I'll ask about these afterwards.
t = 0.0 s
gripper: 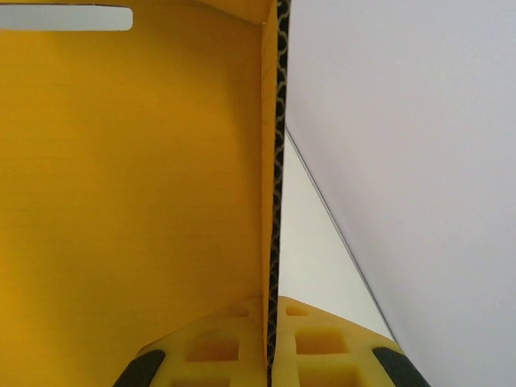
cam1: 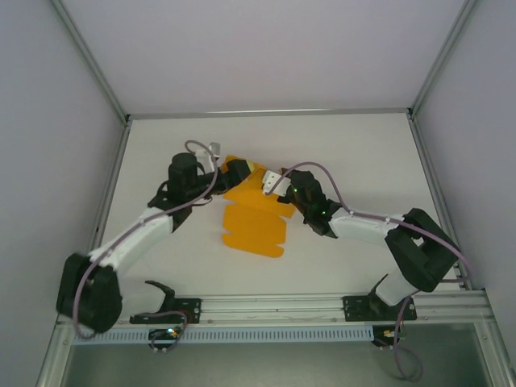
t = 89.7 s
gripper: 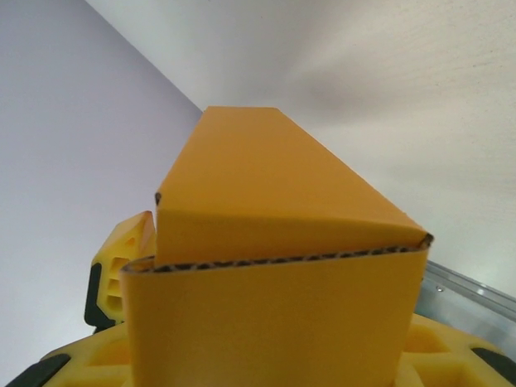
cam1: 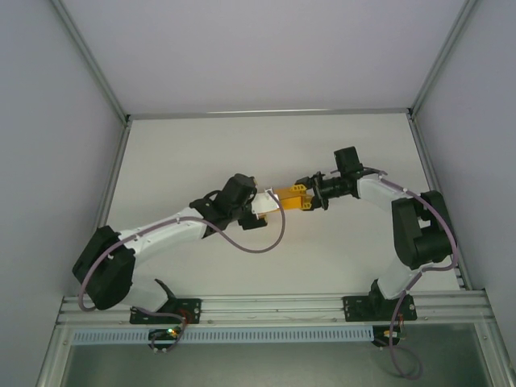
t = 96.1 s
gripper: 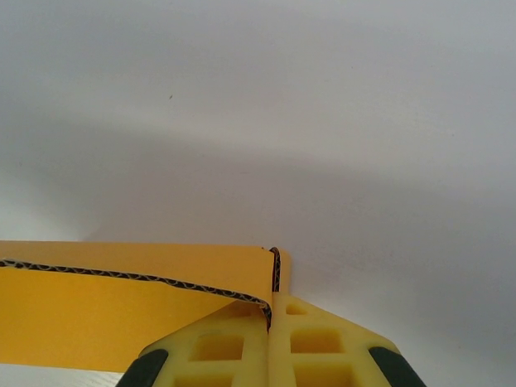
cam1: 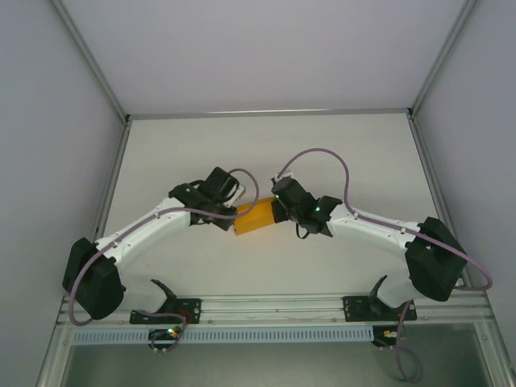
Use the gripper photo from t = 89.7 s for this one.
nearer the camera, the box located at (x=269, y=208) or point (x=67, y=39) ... the box located at (x=269, y=208)
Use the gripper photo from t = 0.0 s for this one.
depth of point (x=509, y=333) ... 40.3 cm
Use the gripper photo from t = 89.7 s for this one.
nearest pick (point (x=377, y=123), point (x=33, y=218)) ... point (x=377, y=123)
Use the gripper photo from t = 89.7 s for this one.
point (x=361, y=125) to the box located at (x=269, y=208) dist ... 18.8 cm
